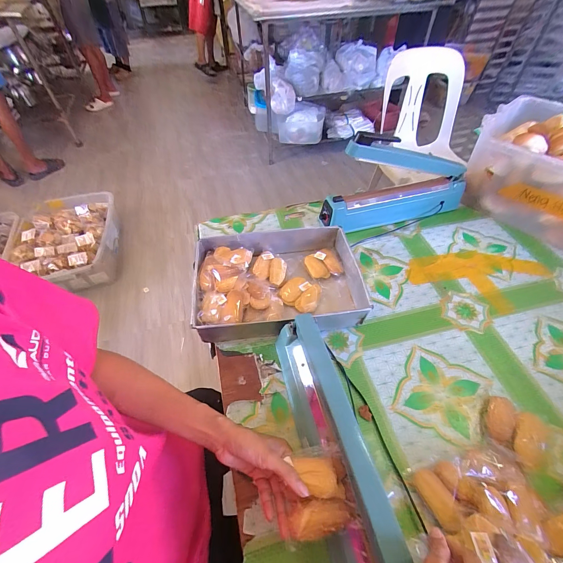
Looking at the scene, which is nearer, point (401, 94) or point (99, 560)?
point (99, 560)

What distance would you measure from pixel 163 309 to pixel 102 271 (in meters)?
0.370

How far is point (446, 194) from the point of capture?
30.11 inches

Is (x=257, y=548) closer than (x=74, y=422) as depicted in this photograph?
No

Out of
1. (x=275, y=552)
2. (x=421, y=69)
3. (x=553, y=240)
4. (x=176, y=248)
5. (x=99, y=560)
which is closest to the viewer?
(x=99, y=560)

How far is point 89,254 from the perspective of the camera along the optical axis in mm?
1345

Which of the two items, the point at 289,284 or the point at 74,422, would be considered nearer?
the point at 74,422

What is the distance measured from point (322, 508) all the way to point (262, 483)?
3.31 inches

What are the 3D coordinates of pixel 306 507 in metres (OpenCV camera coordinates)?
(0.030, 0.273, 0.334)

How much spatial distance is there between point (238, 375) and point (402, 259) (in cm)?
48.3

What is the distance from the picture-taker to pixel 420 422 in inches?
18.94

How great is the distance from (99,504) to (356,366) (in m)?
0.432

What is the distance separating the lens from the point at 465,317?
0.601 m

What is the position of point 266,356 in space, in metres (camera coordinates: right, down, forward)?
(-0.030, 0.148, 0.546)

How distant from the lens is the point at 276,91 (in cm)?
180.8

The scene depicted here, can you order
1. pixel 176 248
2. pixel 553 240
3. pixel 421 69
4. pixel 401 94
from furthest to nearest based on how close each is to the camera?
pixel 401 94 > pixel 176 248 > pixel 421 69 > pixel 553 240

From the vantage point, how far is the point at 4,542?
5.88 inches

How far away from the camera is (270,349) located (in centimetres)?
55.5

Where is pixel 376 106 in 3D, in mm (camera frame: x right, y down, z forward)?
(703, -1297, 2114)

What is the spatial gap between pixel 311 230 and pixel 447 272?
0.339 m

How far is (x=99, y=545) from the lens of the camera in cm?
19.8

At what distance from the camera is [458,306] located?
2.027 ft

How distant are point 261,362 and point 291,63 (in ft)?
7.113
